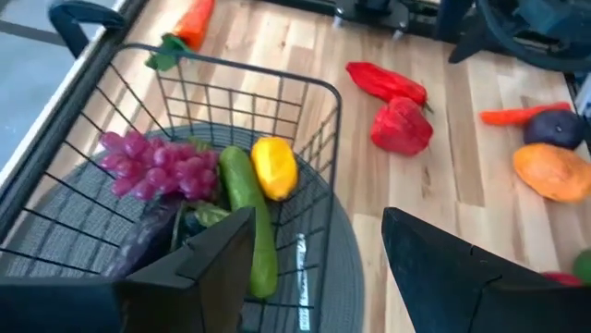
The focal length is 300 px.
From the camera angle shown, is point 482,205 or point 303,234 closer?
point 303,234

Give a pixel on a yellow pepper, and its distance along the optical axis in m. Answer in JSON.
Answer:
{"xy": [275, 166], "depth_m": 0.323}

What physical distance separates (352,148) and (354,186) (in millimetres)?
55

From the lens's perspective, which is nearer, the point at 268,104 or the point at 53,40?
the point at 268,104

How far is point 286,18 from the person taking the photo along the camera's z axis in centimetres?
49.5

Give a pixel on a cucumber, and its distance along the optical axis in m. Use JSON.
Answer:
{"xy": [264, 250], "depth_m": 0.293}

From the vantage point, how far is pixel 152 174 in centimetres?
26.9

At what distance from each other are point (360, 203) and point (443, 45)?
341 mm

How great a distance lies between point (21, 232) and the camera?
0.999ft

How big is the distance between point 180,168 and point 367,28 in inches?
15.77

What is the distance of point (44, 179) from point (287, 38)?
0.376 metres

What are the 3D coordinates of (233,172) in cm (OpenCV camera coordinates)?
(-6.9, 0.4, 32.1)

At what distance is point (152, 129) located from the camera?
376mm

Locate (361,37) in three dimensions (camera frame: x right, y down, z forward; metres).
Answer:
(0.107, -0.219, 0.497)

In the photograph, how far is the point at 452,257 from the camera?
0.068 m

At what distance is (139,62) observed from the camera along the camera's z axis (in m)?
0.421

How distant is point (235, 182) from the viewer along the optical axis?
0.317 metres

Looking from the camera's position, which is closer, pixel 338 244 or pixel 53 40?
pixel 338 244

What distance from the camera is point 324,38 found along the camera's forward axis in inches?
19.11
